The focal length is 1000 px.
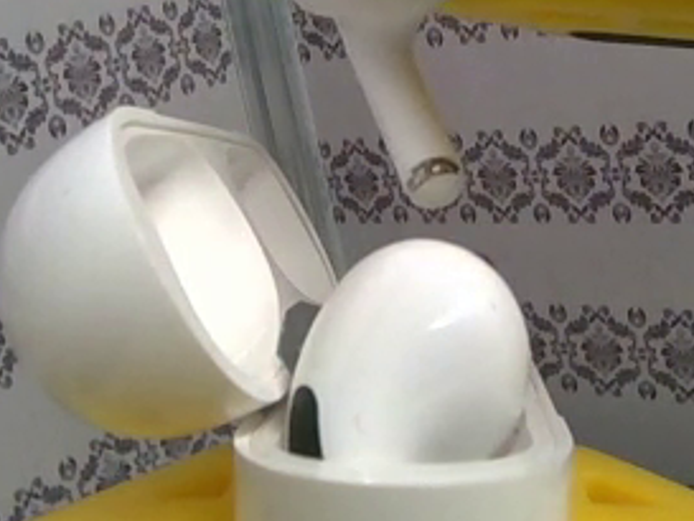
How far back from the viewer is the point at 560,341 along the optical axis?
73.8 centimetres

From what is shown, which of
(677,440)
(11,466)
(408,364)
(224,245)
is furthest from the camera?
(677,440)

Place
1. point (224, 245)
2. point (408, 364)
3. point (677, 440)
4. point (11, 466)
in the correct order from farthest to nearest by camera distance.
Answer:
point (677, 440)
point (11, 466)
point (224, 245)
point (408, 364)

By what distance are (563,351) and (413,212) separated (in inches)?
6.01

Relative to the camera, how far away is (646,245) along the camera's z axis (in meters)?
0.669

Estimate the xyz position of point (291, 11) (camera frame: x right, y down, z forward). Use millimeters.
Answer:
(-43, -194, 763)

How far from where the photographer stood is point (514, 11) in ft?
0.348

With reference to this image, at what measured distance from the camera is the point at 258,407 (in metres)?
0.066

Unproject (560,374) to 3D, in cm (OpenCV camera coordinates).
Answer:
(15.9, 8.3, 74.9)

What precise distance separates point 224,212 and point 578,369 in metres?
0.680

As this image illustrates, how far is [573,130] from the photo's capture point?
668mm

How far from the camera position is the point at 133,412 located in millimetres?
68

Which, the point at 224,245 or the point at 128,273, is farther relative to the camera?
the point at 224,245

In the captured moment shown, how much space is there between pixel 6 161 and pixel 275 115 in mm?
231

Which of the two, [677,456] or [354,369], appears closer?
[354,369]

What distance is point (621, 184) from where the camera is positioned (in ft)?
2.174

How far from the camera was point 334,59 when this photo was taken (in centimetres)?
75.8

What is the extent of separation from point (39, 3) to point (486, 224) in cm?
34.6

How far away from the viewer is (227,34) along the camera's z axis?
767 millimetres

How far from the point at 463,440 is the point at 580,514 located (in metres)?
0.017

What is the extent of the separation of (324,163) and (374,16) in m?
0.711

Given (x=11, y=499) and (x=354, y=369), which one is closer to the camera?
(x=354, y=369)

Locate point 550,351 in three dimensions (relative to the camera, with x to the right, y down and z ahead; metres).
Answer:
(0.151, 0.066, 0.746)
